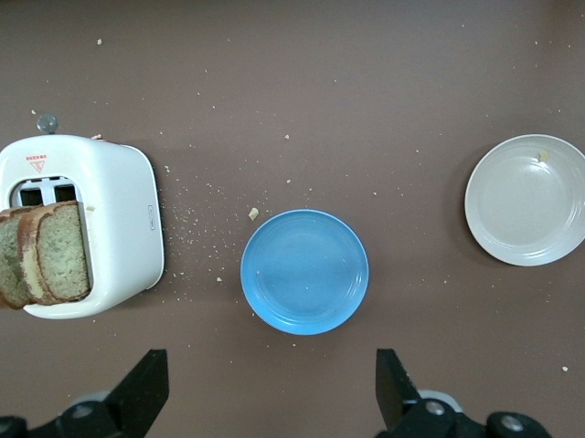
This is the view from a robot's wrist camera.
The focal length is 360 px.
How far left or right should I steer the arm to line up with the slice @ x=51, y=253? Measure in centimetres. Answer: 24.7 left
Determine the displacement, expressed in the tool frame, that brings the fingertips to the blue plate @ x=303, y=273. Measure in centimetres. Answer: 2.3 right; 5.3 down; 39.7 forward
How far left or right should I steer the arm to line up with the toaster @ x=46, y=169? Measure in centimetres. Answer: 27.9 left
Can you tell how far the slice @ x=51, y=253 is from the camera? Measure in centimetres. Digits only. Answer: 36.9
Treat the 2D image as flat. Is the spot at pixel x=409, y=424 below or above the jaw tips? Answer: below
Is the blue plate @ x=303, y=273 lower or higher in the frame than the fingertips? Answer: higher
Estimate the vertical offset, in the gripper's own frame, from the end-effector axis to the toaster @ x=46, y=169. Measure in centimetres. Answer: 10.3 up
